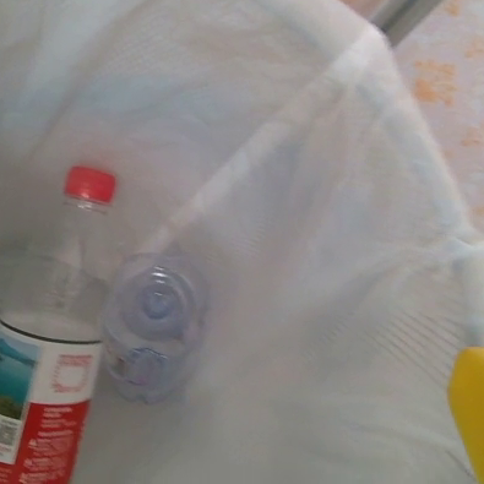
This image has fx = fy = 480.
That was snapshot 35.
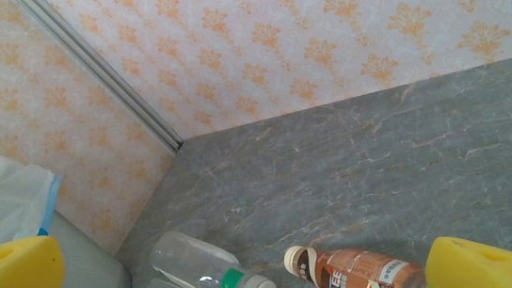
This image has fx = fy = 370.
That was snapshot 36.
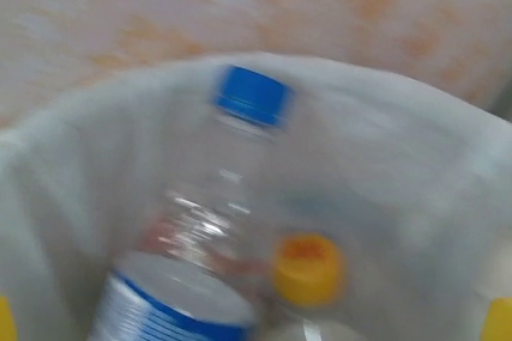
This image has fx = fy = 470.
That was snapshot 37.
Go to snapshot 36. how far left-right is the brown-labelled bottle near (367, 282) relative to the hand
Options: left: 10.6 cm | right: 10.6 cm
right: 10.6 cm
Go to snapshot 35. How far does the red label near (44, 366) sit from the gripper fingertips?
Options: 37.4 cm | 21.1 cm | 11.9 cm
21.1 cm
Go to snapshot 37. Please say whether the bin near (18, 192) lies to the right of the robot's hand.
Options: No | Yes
No
